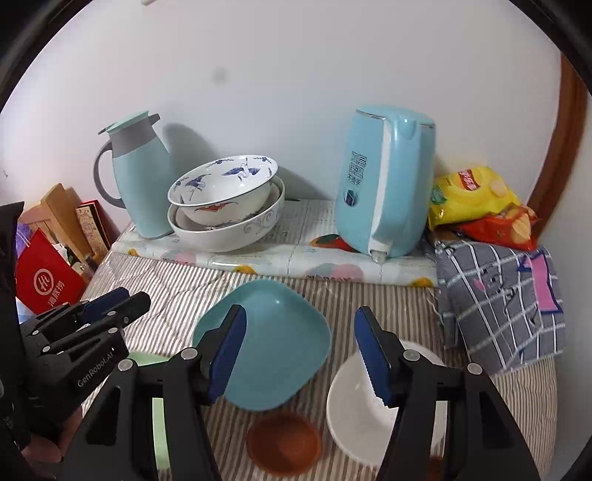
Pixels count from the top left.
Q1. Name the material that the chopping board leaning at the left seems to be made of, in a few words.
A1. Wood

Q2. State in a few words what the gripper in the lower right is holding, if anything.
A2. Nothing, it's empty

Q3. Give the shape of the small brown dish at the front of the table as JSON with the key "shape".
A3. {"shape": "round"}

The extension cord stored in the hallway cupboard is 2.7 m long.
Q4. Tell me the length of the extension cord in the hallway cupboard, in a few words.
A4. 2.7 m

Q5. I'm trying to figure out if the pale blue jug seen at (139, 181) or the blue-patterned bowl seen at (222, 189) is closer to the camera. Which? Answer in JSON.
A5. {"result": "pale blue jug"}

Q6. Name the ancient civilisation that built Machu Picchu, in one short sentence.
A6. Machu Picchu was built by the Inca.

